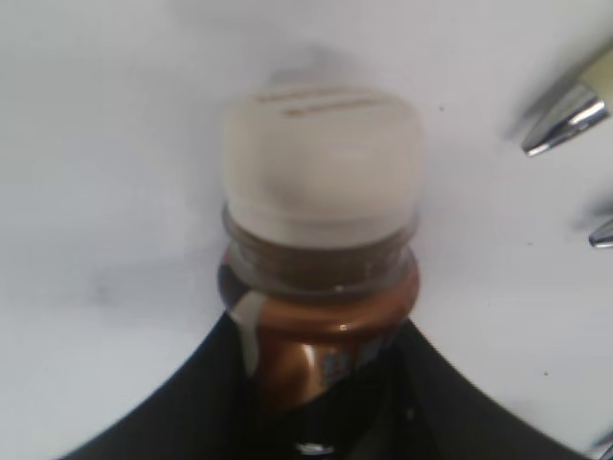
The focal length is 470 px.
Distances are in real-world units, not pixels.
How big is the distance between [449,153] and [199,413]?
7.5 centimetres

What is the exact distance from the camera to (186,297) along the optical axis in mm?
126

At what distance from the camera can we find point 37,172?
0.345ft

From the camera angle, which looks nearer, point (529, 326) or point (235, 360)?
point (235, 360)

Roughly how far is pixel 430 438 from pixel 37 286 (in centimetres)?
10.3

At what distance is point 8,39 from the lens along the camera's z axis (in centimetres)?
9.1

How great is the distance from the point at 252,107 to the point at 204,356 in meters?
0.05

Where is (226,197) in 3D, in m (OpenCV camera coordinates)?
(-0.019, -0.004, 0.109)

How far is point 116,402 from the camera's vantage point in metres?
0.15

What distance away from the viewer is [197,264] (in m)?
0.12

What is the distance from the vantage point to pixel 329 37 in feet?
0.31

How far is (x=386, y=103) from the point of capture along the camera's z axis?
3.96 inches

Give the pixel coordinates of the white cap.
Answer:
[324,163]

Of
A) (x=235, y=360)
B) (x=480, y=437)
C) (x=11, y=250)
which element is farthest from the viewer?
(x=11, y=250)

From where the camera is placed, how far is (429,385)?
8.1 centimetres

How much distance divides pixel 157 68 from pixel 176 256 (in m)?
0.05

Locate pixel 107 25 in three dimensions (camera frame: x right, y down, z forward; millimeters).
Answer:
(-38, -36, 90)

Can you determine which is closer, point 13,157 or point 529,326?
point 13,157
